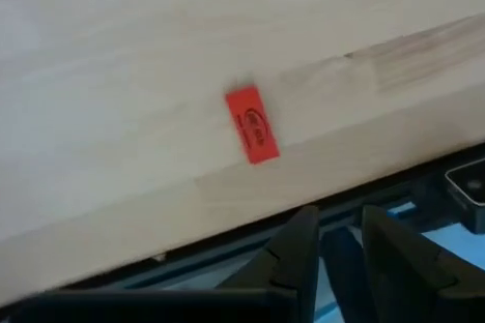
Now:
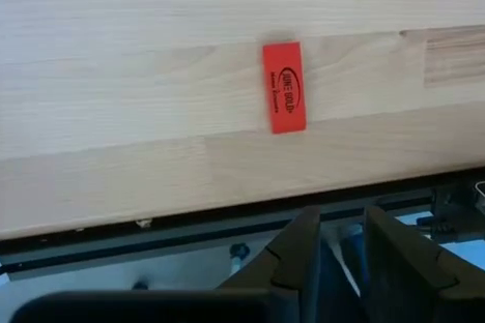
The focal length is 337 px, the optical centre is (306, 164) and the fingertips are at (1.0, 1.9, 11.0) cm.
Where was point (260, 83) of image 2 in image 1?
[230, 125]
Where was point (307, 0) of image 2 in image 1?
[256, 47]
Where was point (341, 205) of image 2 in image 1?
[330, 211]
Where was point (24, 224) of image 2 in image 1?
[59, 277]
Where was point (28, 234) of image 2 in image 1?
[63, 284]
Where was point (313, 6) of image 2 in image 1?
[262, 51]
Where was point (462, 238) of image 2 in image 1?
[440, 224]
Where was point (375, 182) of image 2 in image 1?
[355, 186]
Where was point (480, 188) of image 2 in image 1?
[449, 177]
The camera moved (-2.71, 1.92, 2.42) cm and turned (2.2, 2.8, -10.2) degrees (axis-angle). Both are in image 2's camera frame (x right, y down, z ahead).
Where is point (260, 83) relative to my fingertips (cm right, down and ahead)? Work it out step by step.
Same point in image 1: (230, 125)
Lens distortion: small
Corrected for the turn = (230, 125) rotated by (-2.2, -2.8, 10.2) degrees = (220, 123)
Disparity in x = 220 - 260 = -40 px
Pixels from centre = 220 - 306 = -86 px
Depth = (focal length * move right - pixels from centre * move ahead) / disparity = (337 * (-2.71) - (-86) * 2.42) / (-40) = (-913.27 - (-208.12)) / (-40) = -705.15 / (-40) = 17.6 cm
Right of the camera = (x - centre x) * depth / focal length = (260 - 306) * 17.6 / 337 = -2.4 cm
Down from the camera = (y - centre y) * depth / focal length = (83 - 164) * 17.6 / 337 = -4.2 cm
Offset = (right, down, depth) - fingertips = (-2.4, -4.2, 17.6) - (1.0, 1.9, 11.0) = (-3.4, -6.1, 6.6) cm
Between the fingers? no
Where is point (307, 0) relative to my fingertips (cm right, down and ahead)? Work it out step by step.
Same point in image 1: (256, 47)
Lens distortion: small
Corrected for the turn = (256, 47) rotated by (-2.2, -2.8, 10.2) degrees = (260, 52)
Disparity in y = 52 - 0 = 52 px
Pixels from centre = 52 - 164 = -112 px
Depth = (focal length * move down - pixels from centre * move ahead) / disparity = (337 * 1.92 - (-112) * 2.42) / 52 = (647.04 - (-271.04)) / 52 = 918.08 / 52 = 17.7 cm
Right of the camera = (x - centre x) * depth / focal length = (307 - 306) * 17.7 / 337 = 0.1 cm
Down from the camera = (y - centre y) * depth / focal length = (0 - 164) * 17.7 / 337 = -8.6 cm
Offset = (right, down, depth) - fingertips = (0.1, -8.6, 17.7) - (1.0, 1.9, 11.0) = (-0.9, -10.5, 6.7) cm
Between the fingers? no
